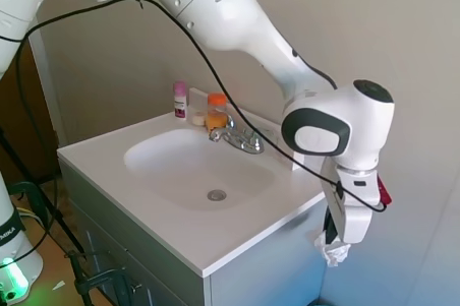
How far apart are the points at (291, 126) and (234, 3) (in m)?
0.195
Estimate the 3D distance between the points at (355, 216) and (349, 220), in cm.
1.2
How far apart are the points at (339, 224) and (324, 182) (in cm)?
12.9
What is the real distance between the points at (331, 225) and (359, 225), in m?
0.110
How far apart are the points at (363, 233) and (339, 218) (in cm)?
5.1
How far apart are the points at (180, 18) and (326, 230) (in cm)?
48.0
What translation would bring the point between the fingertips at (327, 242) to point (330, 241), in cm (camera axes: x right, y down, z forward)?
0.4, -0.4, -1.4
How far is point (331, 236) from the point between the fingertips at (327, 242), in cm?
3.2
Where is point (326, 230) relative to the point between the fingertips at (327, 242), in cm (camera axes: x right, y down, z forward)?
-0.6, -2.8, -2.4
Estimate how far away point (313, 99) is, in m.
0.625
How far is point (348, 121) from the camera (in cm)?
61.8
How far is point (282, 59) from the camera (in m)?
0.675
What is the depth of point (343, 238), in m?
0.692
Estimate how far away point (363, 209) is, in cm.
66.8
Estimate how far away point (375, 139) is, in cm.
63.4
